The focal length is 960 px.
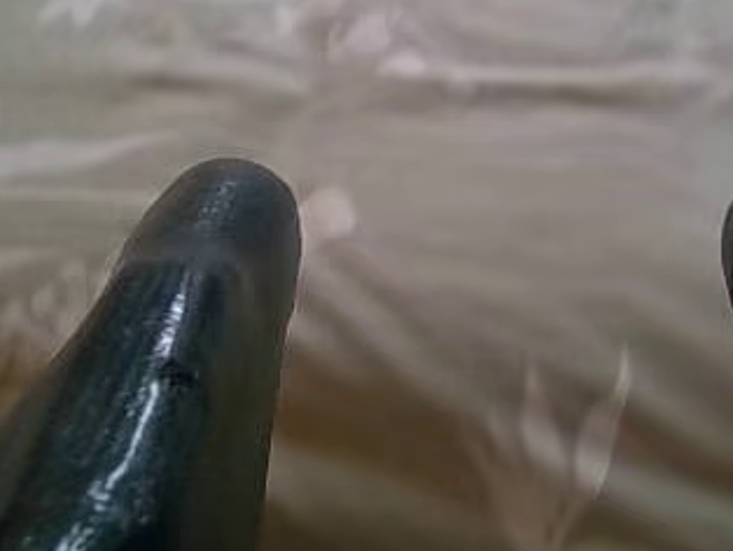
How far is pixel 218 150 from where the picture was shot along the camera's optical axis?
1.039 ft

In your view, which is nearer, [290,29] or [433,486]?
[433,486]

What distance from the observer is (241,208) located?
9.0 centimetres

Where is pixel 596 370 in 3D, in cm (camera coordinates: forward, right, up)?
(27.0, 6.6, -2.7)

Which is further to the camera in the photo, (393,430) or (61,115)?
(61,115)

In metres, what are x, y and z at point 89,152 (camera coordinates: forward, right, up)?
(0.323, -0.093, 0.042)

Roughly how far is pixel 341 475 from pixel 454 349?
4.9cm

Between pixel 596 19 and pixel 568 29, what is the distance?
1.1 centimetres

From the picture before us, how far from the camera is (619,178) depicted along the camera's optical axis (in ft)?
0.96

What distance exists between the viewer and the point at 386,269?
0.945 feet

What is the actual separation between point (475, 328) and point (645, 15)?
0.445 ft

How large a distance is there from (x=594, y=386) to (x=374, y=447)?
0.216ft

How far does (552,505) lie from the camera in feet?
0.89

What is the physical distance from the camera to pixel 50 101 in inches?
13.22

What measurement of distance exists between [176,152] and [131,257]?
0.24 metres

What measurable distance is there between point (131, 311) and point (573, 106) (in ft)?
0.85

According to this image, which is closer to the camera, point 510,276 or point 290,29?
point 510,276

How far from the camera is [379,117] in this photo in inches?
12.40

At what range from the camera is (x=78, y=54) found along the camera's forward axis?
34.4 centimetres

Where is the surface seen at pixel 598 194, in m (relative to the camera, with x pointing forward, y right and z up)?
(0.290, 0.073, 0.025)

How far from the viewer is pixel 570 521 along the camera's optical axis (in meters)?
0.27
